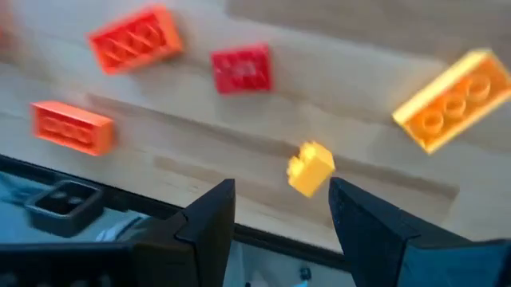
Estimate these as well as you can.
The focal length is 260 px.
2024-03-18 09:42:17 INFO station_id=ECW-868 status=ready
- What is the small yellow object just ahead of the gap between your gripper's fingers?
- A toy building block
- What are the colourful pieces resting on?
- They are resting on a wooden-looking surface.
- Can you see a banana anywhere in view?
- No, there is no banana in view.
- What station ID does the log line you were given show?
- The station ID is ECW-868.
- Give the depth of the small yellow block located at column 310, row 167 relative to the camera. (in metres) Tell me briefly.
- About 0.192 m.
